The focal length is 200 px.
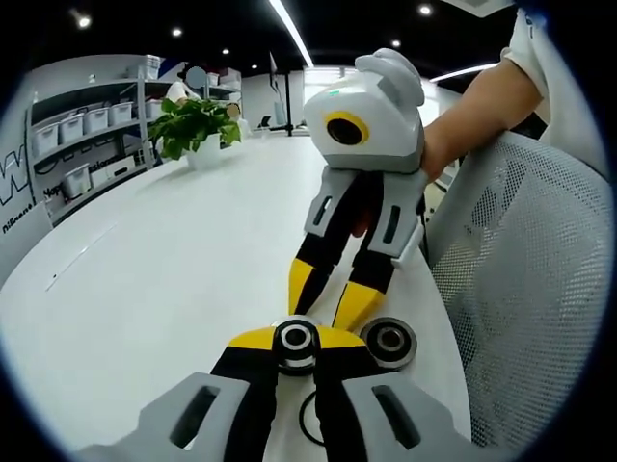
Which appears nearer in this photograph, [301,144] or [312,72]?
[301,144]

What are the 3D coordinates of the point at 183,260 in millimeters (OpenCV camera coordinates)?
(-151, 32, 221)

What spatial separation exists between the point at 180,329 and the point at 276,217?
0.709ft

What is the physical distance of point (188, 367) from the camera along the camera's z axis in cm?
11.0

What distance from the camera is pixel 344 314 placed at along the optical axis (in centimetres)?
12.2

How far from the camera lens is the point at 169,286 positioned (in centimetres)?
18.1

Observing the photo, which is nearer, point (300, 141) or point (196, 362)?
point (196, 362)

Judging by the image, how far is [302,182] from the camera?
46.7 cm

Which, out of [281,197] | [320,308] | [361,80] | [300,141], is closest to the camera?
[361,80]

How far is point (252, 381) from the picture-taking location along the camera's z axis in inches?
2.26

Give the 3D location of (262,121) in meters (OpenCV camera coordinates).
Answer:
(-0.432, -1.157, 1.830)

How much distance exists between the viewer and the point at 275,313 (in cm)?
16.1

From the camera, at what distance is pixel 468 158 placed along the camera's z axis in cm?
18.5

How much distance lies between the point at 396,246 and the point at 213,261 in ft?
0.639

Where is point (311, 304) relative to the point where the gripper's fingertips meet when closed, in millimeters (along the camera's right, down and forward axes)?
(2, -2, 42)

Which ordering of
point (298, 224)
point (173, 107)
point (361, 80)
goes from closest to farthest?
point (361, 80), point (298, 224), point (173, 107)

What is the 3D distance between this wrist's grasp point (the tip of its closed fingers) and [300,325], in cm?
1.5

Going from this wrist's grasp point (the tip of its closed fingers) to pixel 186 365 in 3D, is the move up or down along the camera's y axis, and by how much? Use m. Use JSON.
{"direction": "down", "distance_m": 0.040}

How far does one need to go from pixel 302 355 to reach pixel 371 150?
139 mm

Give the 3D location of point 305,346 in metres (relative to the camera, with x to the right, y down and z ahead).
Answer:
(0.000, 0.071, 0.114)

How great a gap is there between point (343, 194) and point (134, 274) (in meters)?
0.267

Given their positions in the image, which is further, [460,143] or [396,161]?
[460,143]

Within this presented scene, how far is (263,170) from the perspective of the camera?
58.9cm

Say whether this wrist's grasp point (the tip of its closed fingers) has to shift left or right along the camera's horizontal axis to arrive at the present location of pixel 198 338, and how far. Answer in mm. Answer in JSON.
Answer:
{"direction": "left", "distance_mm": 90}

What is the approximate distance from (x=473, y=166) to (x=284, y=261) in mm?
261

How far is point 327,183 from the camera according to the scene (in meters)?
0.168
